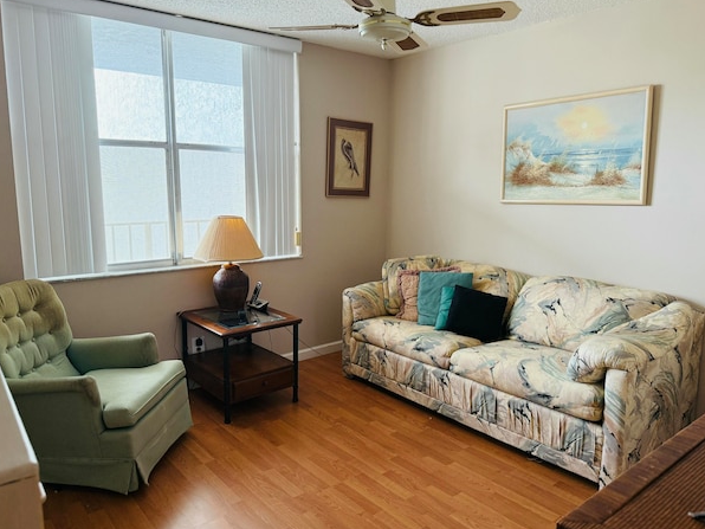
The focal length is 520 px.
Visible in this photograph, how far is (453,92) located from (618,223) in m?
1.70

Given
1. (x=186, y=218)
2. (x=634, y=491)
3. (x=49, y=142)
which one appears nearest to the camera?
(x=634, y=491)

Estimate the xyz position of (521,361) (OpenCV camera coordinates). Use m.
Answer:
(0.95, 0.55, 2.91)

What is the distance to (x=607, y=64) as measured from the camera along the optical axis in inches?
128

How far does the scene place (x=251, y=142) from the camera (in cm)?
392

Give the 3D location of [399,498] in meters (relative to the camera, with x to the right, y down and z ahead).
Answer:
(0.22, 1.12, 2.46)

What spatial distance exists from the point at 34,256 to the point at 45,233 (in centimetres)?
15

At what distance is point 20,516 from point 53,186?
2614 millimetres

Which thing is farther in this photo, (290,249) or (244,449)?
(290,249)

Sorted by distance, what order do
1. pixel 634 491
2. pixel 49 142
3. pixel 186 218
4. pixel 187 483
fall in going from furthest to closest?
pixel 186 218
pixel 49 142
pixel 187 483
pixel 634 491

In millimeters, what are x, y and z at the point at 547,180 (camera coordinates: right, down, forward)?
(1367, -590, 3618)

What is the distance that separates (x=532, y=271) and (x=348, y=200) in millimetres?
1693

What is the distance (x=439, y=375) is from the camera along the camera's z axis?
128 inches

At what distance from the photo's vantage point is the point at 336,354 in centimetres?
459

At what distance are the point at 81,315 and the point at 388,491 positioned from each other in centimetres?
219

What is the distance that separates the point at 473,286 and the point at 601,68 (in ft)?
5.47

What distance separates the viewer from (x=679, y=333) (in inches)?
104

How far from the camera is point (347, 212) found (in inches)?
180

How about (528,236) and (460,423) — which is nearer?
(460,423)

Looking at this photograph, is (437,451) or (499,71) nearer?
(437,451)

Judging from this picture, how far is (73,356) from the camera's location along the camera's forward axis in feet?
9.70

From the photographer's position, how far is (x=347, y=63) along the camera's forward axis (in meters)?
4.39

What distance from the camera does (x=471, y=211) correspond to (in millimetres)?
4153
